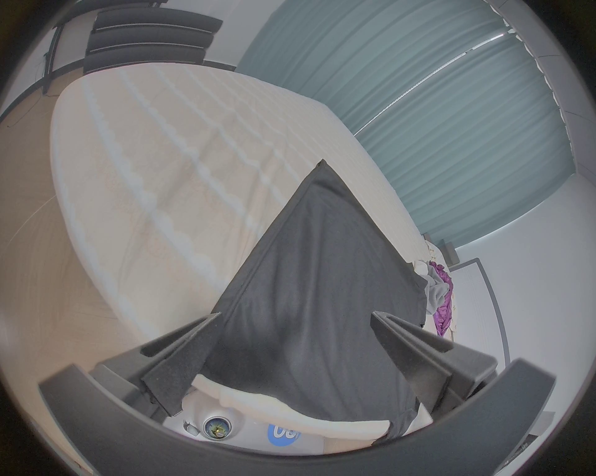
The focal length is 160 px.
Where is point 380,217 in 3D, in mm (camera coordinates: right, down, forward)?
(291, -72, 529)

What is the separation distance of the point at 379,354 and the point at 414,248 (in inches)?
29.12

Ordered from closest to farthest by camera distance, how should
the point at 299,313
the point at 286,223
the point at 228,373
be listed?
the point at 228,373 → the point at 299,313 → the point at 286,223

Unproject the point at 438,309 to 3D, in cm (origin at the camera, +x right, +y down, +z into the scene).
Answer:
(69.7, 35.3, 59.3)

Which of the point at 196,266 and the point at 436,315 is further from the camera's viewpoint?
the point at 436,315

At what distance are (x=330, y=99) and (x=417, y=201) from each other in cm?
134.8

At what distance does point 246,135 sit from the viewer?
0.256m

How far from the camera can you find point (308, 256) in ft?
0.720

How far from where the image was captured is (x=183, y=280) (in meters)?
0.122

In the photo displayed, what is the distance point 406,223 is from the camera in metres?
0.910

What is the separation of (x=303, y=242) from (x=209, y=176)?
0.493 ft

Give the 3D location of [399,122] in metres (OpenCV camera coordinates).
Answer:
(0.910, -1.030, 1.085)

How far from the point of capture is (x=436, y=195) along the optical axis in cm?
128.3

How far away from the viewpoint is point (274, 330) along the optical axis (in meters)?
0.147

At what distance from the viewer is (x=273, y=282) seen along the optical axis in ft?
0.558

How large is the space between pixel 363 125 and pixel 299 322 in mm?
1680

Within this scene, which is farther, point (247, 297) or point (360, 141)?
point (360, 141)

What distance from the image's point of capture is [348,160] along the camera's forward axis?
585 millimetres

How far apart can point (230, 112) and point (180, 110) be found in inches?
4.11

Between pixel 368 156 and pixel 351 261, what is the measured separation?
3.538 ft

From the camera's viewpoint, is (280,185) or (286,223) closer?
(286,223)

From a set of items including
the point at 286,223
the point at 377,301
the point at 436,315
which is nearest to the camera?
the point at 286,223

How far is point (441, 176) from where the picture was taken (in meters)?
1.165
